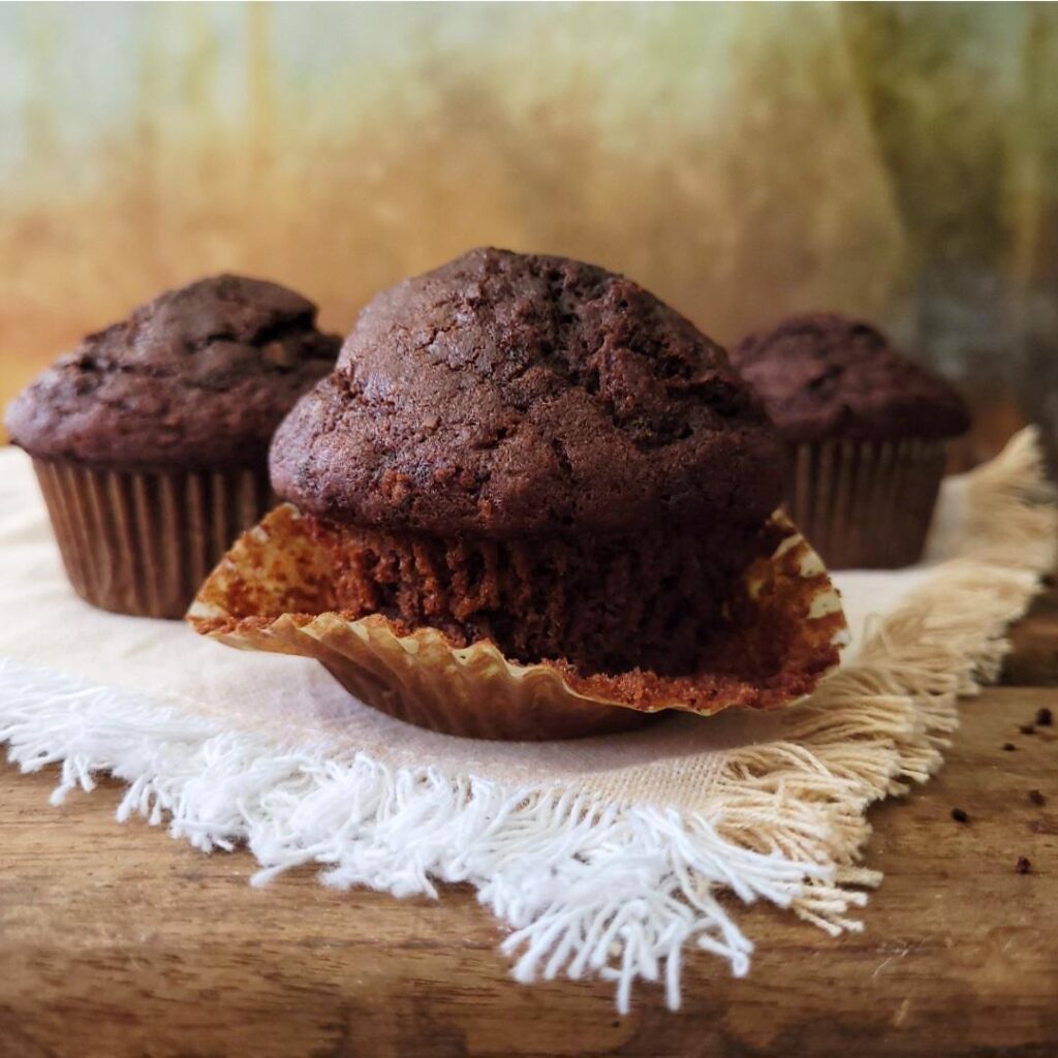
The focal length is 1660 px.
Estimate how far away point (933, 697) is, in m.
0.277
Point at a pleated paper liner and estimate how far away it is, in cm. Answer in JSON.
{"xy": [504, 690], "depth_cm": 24.4}
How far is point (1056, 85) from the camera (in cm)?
47.0
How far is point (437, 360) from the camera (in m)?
0.255
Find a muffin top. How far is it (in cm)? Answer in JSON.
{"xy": [525, 409], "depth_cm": 24.9}
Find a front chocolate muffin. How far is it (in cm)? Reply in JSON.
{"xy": [532, 515], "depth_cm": 24.2}
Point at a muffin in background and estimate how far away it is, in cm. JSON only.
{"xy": [853, 436], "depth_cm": 37.9}
